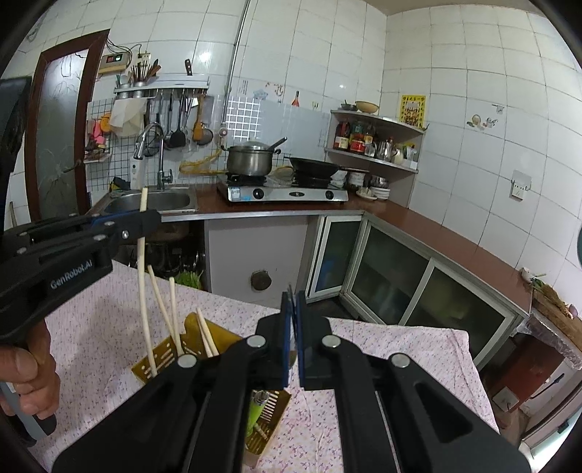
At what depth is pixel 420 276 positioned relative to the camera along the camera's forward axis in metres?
1.004

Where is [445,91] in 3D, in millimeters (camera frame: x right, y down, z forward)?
(1149, -1102, 1087)

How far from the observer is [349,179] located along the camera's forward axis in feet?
5.695

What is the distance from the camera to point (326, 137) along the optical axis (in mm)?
1632

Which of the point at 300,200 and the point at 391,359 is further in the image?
the point at 300,200

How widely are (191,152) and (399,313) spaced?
1.567 m

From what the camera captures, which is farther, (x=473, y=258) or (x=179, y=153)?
(x=179, y=153)

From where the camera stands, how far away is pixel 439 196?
1.350 m

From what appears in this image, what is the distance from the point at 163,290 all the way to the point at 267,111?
1336 millimetres

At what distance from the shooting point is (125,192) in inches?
39.50

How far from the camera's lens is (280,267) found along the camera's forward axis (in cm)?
130.5

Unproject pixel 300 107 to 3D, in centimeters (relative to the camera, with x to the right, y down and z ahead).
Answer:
(6.4, -95.8, 142.5)

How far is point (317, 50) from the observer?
124.6cm

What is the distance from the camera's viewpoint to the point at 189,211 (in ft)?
2.897

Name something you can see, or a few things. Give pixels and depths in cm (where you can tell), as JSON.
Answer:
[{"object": "pink flowered cloth", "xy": [382, 349], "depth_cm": 38.4}, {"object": "green lighter", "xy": [256, 411]}, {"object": "holder", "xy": [160, 358], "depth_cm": 19.5}]

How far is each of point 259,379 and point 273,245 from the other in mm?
1139

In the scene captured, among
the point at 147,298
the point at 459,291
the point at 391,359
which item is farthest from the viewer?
the point at 459,291

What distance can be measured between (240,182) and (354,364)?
3.550 ft
